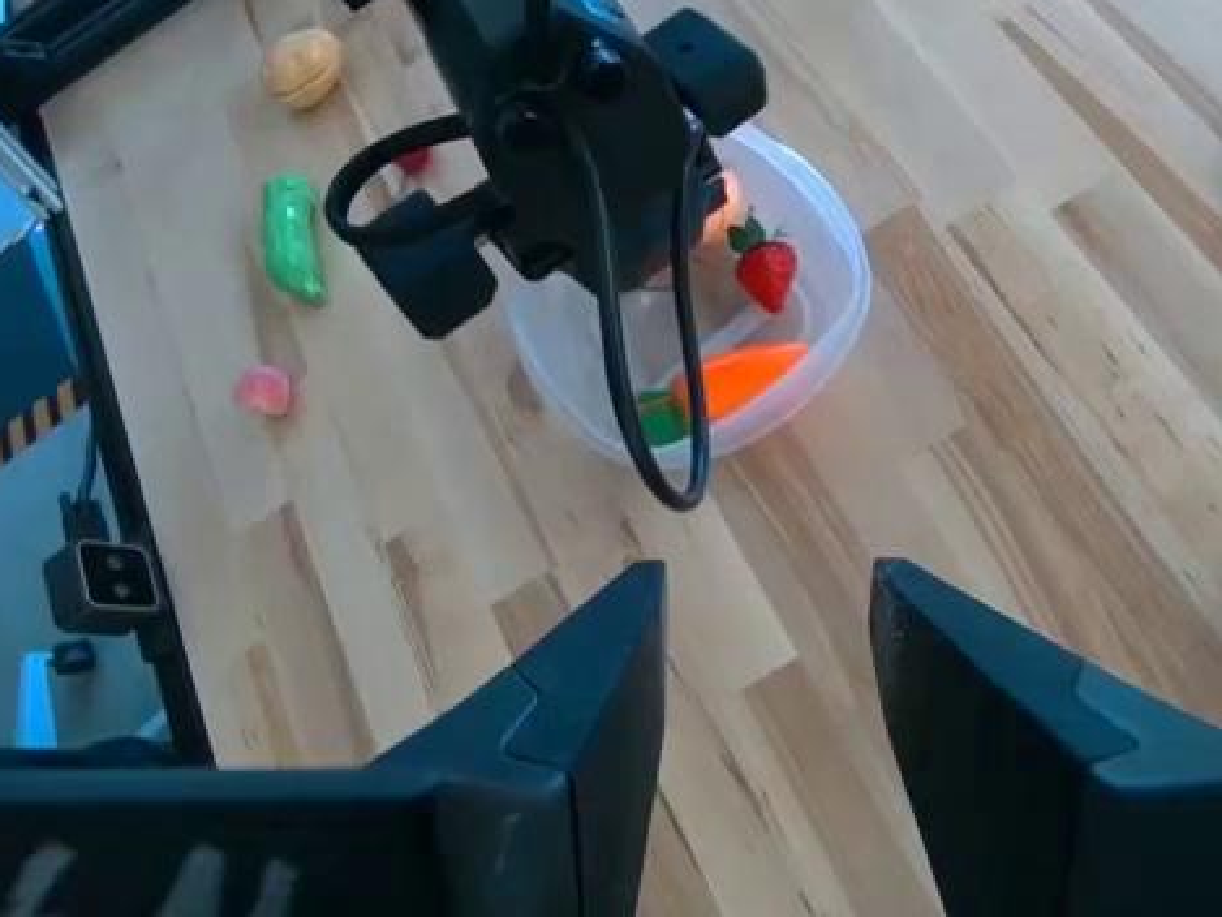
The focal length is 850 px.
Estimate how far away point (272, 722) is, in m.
0.461
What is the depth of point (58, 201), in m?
0.612
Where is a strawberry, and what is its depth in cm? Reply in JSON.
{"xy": [767, 267], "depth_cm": 42.2}
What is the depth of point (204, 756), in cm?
46.6
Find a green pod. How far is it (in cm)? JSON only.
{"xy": [285, 196], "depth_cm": 53.2}
